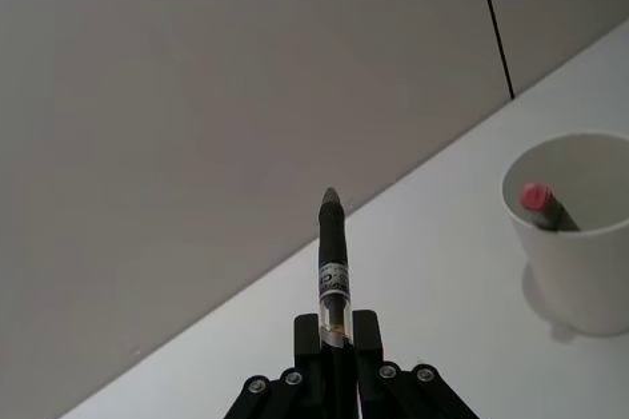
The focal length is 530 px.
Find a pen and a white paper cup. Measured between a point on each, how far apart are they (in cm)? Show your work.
Pen: at (548, 215), depth ≈ 29.3 cm
White paper cup: at (593, 274), depth ≈ 29.2 cm
Offset across the image ≈ 4.2 cm
Depth offset = 29.3 − 29.2 = 0.1 cm
Straight-line distance = √(offset across the image² + depth offset²) = √(4.2² + 0.1²) = 4.2 cm
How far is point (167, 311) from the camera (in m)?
0.50
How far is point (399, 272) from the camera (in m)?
0.41
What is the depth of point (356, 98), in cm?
49.5
